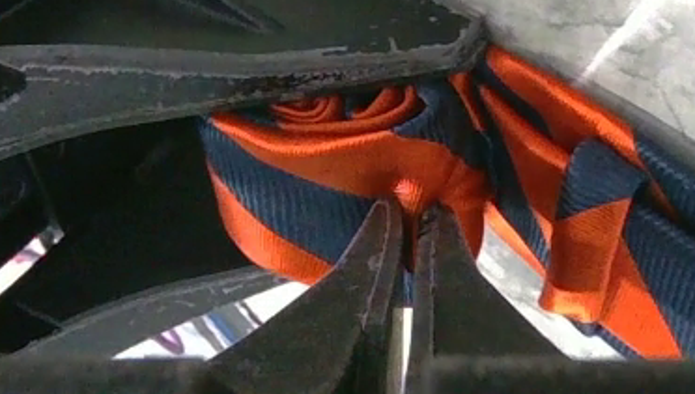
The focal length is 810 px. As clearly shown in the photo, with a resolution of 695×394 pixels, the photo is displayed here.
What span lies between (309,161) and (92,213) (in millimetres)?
75

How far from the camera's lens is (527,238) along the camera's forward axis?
16.5cm

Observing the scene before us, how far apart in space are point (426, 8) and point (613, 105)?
0.038m

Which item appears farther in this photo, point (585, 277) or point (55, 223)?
point (55, 223)

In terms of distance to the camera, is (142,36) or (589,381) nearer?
(589,381)

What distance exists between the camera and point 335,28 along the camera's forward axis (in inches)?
5.61

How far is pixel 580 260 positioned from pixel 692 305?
0.021 meters

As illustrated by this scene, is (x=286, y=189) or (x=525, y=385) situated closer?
(x=525, y=385)

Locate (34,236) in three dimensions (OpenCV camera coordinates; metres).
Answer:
(-0.069, 0.008, 0.192)

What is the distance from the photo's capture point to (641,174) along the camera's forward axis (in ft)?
0.416

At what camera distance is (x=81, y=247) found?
0.189 meters

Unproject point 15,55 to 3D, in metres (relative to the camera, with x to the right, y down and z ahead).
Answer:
(-0.050, -0.022, 0.129)

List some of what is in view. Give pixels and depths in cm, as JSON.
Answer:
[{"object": "roll", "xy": [344, 139], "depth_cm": 14.0}]

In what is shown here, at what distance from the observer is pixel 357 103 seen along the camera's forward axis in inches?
5.73

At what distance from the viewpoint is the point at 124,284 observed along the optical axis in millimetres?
181

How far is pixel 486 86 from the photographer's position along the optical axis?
150 mm

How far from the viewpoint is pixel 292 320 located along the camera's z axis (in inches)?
3.64

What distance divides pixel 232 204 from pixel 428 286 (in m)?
0.062
